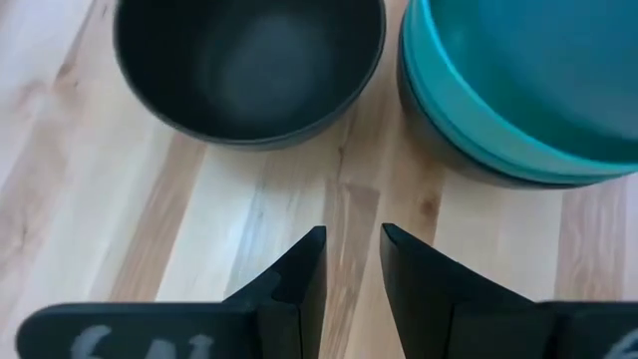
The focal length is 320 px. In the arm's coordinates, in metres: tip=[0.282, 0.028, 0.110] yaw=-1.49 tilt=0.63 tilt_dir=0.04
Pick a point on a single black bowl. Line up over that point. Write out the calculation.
Single black bowl: pixel (249, 65)
Going straight down, the gripper lands at: (332, 258)
Offset right in the picture ≈ -0.062 m
Offset up in the picture ≈ 0.139 m
Picture right, in the arm's axes = (cos(yaw), sin(yaw)) = (cos(-1.49), sin(-1.49)) = (0.081, -0.997)
Picture up, in the arm's axes = (-sin(yaw), cos(yaw)) = (0.997, 0.081)
Move = offset right × picture right + offset up × picture up = -0.062 × (0.081, -0.997) + 0.139 × (0.997, 0.081) = (0.134, 0.073) m
New position = tip + move = (0.282, 0.028) + (0.134, 0.073) = (0.416, 0.101) m
Length of the move = √(0.134² + 0.073²) = 0.153 m
Lined up before moving (within 0.02 m)? 0.153 ≥ 0.02, so no
